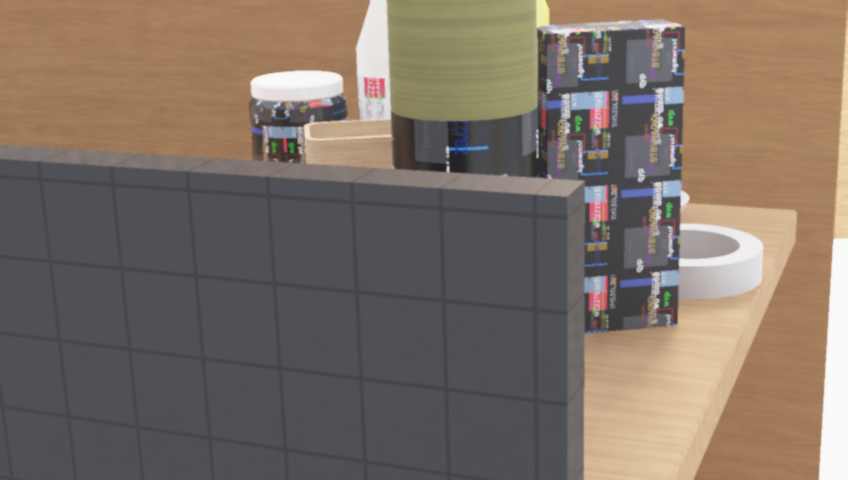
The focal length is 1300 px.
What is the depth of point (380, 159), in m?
1.035
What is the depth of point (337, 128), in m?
1.094
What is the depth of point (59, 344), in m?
0.470
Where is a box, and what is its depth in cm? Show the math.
Pixel: (619, 158)
Edge pixels: (611, 22), (611, 330)
Span in the image = 330 - 22 = 308 px
Real span: about 19.7 cm
Distance from the camera = focal length * real span / span in the image = 1300 * 19.7 / 308 = 83.1 cm
